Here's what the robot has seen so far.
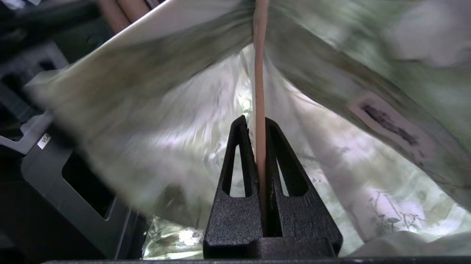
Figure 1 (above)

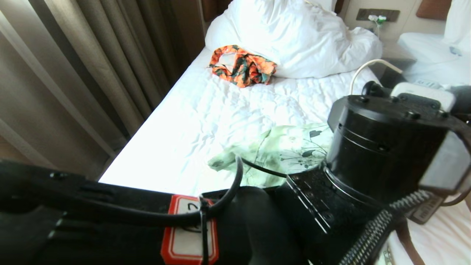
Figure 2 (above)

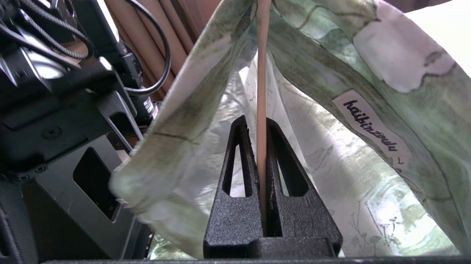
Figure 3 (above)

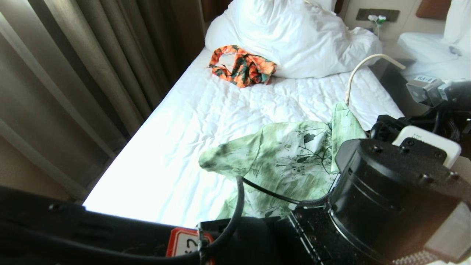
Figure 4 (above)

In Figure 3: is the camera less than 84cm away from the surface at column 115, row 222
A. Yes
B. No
A
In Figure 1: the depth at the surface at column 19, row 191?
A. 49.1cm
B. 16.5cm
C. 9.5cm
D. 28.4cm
D
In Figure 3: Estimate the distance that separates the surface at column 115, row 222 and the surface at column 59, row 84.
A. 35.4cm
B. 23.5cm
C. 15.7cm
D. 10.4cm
A
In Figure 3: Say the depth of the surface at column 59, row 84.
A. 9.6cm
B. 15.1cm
B
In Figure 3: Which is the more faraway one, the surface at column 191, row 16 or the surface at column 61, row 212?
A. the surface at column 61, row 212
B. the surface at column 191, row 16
B
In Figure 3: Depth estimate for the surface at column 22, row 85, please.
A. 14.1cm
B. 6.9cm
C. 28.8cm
A
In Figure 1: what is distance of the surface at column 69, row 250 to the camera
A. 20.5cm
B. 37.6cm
B
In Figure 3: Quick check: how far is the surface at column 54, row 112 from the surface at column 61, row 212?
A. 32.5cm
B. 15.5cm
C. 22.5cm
C
